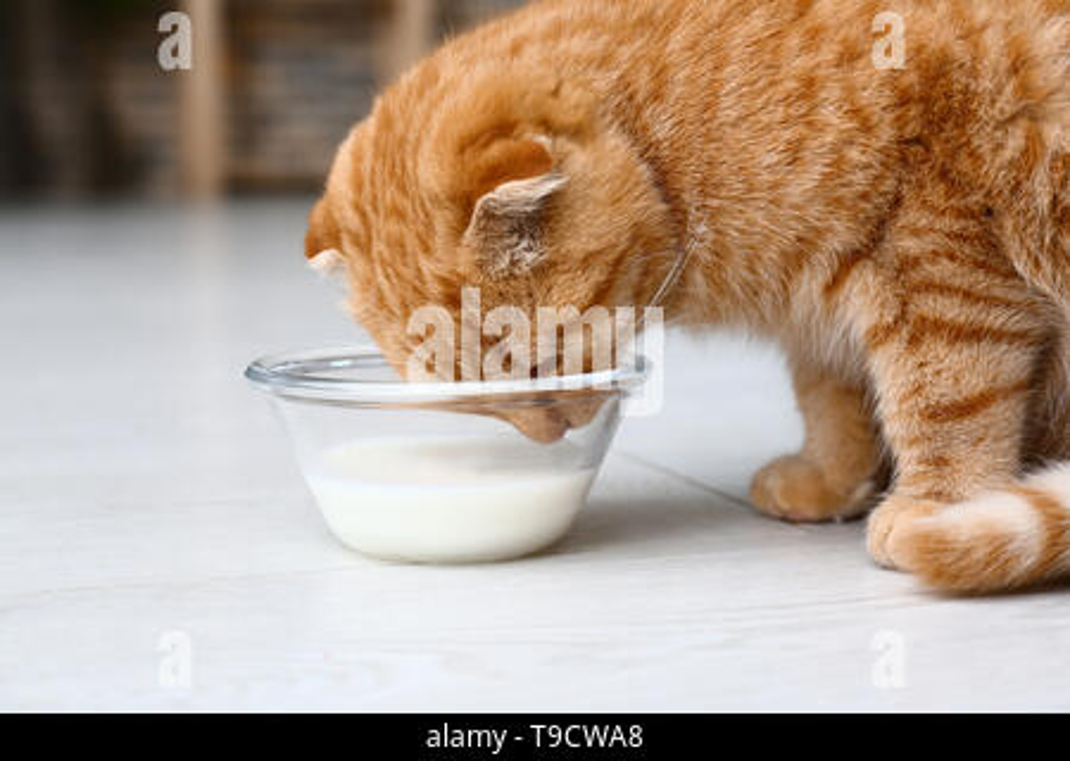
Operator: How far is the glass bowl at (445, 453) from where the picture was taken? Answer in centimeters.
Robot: Around 67.2 cm.
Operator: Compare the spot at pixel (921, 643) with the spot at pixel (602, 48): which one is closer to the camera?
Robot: The spot at pixel (921, 643).
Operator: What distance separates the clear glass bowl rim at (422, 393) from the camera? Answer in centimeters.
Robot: Around 62.5 cm.
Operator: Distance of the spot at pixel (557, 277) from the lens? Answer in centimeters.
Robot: Around 64.5 cm.
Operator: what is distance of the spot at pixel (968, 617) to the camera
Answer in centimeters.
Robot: Around 60.3 cm.
